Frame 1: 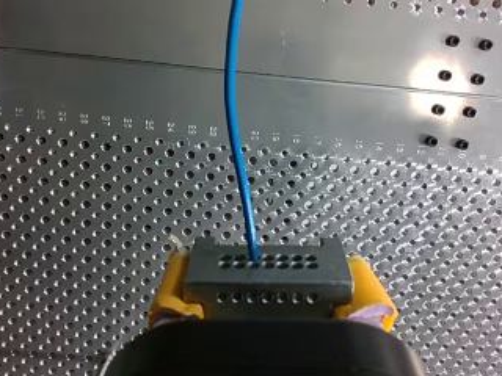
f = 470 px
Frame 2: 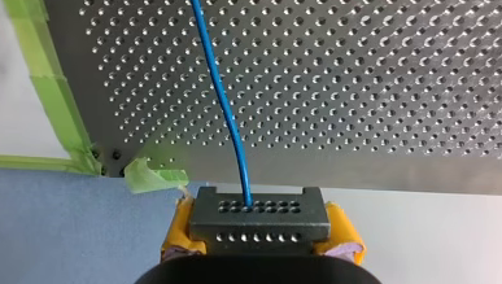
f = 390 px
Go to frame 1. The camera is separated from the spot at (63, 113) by 446 mm.
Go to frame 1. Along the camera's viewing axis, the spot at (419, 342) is 512 mm out.
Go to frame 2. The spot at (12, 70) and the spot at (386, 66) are 407 mm apart.
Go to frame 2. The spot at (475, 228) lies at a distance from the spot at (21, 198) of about 667 mm.
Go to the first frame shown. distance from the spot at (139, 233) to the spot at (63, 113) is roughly 135 mm
